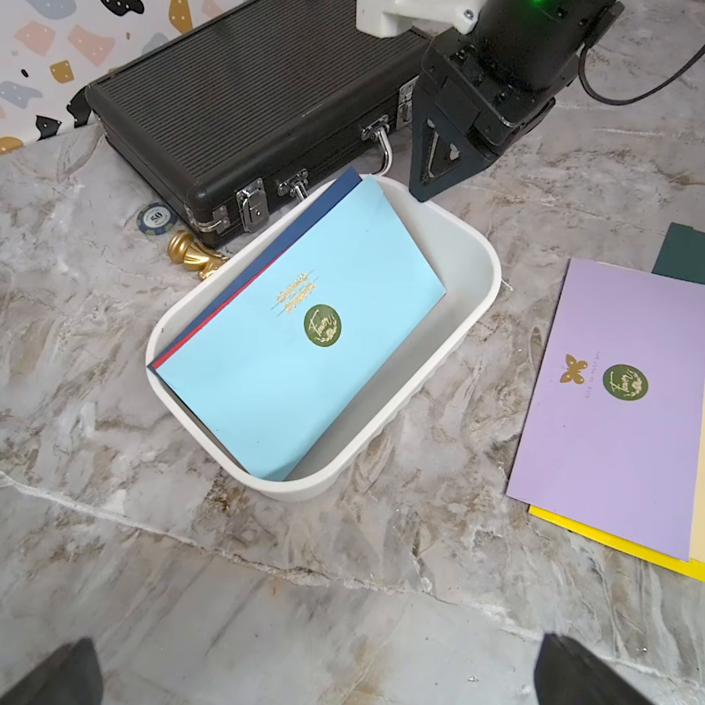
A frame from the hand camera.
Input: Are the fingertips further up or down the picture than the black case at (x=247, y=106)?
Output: down
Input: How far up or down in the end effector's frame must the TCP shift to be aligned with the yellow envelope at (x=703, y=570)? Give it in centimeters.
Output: down 13.3
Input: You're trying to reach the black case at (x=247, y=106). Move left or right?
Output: left
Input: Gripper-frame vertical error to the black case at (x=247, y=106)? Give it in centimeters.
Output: up 12.6
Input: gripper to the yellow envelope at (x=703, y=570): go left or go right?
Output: right
